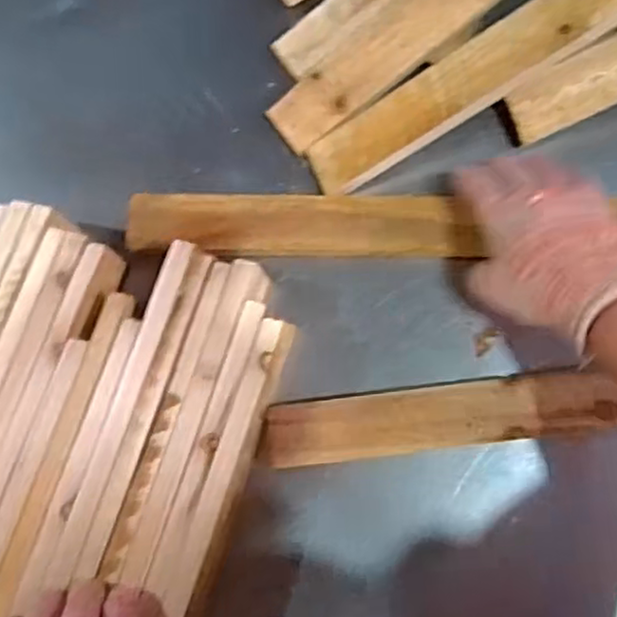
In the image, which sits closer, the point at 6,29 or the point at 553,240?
the point at 553,240

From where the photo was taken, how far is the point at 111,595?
1.592ft

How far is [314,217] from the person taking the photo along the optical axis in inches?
22.19

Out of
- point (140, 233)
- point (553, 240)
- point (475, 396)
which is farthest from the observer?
point (140, 233)

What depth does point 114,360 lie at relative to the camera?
1.747 ft

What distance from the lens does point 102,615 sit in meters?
0.48

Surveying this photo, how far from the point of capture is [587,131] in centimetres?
56.5

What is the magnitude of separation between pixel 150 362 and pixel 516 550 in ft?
1.08

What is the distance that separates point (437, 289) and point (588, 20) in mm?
240

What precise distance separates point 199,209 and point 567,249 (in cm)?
30.3

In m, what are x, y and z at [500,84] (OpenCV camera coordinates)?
(0.156, -0.182, 0.527)

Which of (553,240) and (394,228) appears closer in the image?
(553,240)

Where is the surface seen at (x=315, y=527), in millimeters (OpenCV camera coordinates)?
(7, 167, 520)

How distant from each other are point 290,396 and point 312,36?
31.7 centimetres

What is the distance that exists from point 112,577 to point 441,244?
1.137 ft

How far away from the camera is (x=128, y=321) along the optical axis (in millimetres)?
541

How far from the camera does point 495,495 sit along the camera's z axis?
0.51 m

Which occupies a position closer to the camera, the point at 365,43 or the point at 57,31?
the point at 365,43

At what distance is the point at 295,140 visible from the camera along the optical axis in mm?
581

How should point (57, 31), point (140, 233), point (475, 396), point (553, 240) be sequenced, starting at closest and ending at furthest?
1. point (553, 240)
2. point (475, 396)
3. point (140, 233)
4. point (57, 31)

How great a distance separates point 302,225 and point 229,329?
0.11 metres

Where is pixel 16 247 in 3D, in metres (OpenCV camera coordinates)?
(-0.225, -0.048, 0.562)

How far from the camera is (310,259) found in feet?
1.85
